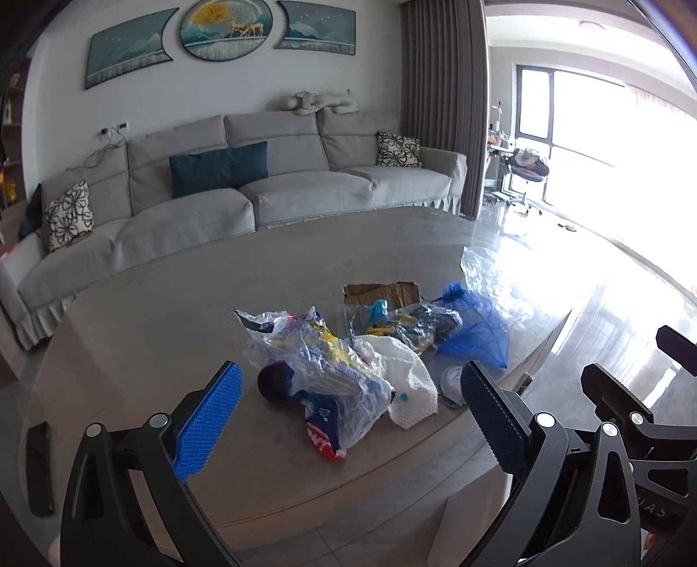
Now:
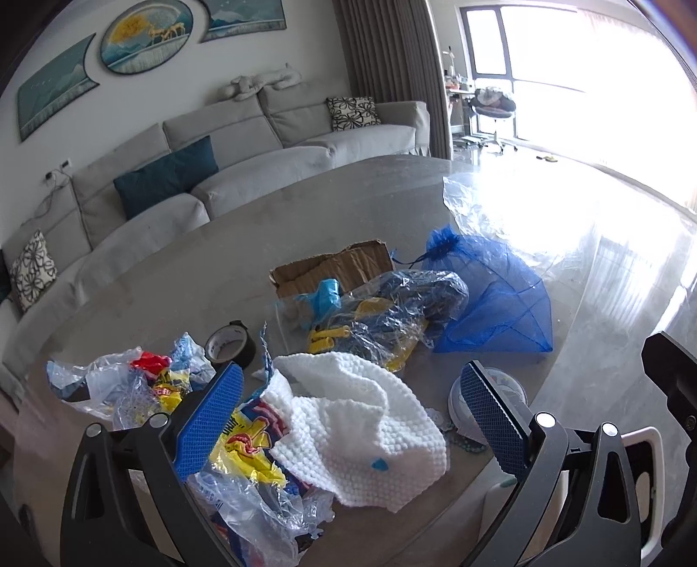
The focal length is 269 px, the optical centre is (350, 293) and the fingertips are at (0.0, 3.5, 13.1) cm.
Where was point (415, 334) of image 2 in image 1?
[429, 339]
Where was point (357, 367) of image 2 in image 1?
[400, 346]
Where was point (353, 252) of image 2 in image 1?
[398, 286]
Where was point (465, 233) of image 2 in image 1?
[470, 289]
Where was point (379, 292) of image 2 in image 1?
[412, 313]
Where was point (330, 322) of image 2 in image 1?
[384, 323]
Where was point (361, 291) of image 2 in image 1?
[402, 310]
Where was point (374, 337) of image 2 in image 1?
[408, 335]
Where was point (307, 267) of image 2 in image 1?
[367, 288]
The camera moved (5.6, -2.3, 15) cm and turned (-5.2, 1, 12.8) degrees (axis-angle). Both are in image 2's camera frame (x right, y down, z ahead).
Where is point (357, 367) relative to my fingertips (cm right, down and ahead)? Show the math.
In image 1: (400, 346)
Lens distortion: small
With the camera's turn undone = (400, 346) rotated by (5.2, -1, -12.8) degrees = (402, 309)
Shift in y = 309 - 367 = -58 px
Pixels from centre = 309 - 293 = 16 px
Depth = (focal length * move down - pixels from centre * move ahead) / shift = (269 * (-2.3) - 16 * 15) / (-58) = (-618.7 - 240) / (-58) = -858.7 / (-58) = 14.8 cm
Right of the camera = (x - centre x) * depth / focal length = (357 - 350) * 14.8 / 269 = 0.4 cm
Down from the camera = (y - centre y) * depth / focal length = (367 - 293) * 14.8 / 269 = 4.1 cm
From the fingertips = (right, down, depth) - fingertips = (0.4, 4.1, 14.8) - (0.0, 3.5, 13.1) = (0.4, 0.6, 1.7) cm
Is that point where the fingertips would close? maybe
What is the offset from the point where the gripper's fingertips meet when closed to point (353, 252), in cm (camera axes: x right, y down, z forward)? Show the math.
In image 1: (398, 286)
Lens distortion: small
With the camera's turn undone = (398, 286) rotated by (5.2, -1, -12.8) degrees = (388, 252)
Shift in x = 388 - 353 = 35 px
Pixels from centre = 388 - 350 = 38 px
Depth = (focal length * move right - pixels from centre * move ahead) / shift = (269 * 5.6 - 38 * 15) / 35 = (1506.4 - 570) / 35 = 936.4 / 35 = 26.8 cm
Right of the camera = (x - centre x) * depth / focal length = (353 - 350) * 26.8 / 269 = 0.3 cm
Down from the camera = (y - centre y) * depth / focal length = (252 - 293) * 26.8 / 269 = -4.1 cm
From the fingertips = (right, down, depth) - fingertips = (0.3, -4.1, 26.8) - (0.0, 3.5, 13.1) = (0.3, -7.6, 13.7) cm
Is that point where the fingertips would close? no
